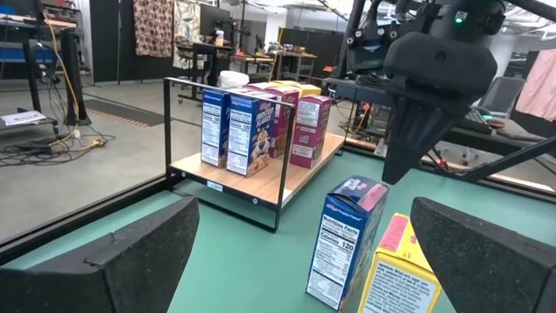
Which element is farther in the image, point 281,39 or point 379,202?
point 281,39

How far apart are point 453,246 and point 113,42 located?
504.1cm

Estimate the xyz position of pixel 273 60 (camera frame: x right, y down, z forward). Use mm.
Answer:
(-70, -1547, 4576)

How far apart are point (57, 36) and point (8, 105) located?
988 mm

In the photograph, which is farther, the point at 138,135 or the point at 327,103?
the point at 138,135

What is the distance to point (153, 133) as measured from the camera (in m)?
3.063

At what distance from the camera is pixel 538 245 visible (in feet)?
0.219

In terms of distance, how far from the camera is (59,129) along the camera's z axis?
9.427 feet

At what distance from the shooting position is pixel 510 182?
664mm

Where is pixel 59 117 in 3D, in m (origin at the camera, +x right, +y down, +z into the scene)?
(-2.354, -0.414, 3.048)

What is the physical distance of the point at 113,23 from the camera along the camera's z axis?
405.8 centimetres

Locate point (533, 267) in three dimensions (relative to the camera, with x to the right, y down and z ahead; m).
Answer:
(0.055, 0.024, 0.060)

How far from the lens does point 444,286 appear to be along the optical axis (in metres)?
0.088

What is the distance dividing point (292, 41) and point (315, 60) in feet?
1.656

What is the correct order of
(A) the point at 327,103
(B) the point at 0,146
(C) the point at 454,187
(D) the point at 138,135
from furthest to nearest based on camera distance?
1. (D) the point at 138,135
2. (B) the point at 0,146
3. (C) the point at 454,187
4. (A) the point at 327,103

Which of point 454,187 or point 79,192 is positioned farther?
point 79,192

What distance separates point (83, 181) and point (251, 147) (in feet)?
6.918

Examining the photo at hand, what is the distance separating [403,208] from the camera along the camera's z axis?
0.502 m

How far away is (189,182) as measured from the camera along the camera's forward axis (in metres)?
0.485

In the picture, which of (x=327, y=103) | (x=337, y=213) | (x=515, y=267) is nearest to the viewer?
(x=515, y=267)

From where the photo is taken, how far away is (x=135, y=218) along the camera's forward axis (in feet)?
1.233

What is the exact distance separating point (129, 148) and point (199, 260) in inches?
104.53

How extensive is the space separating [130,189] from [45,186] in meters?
2.036
